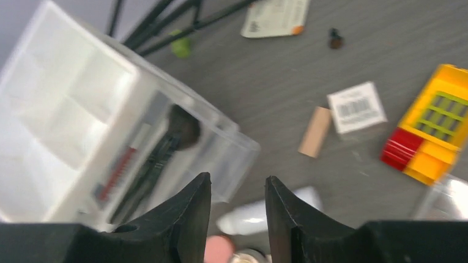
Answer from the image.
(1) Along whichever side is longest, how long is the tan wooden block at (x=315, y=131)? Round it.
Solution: 8 cm
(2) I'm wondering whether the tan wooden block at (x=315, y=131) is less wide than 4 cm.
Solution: yes
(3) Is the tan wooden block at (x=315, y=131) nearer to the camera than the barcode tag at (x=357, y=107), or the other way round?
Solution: the barcode tag
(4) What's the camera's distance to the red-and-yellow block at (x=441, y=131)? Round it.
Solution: 33 cm
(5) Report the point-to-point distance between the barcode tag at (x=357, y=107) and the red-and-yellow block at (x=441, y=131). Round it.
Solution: 11 cm
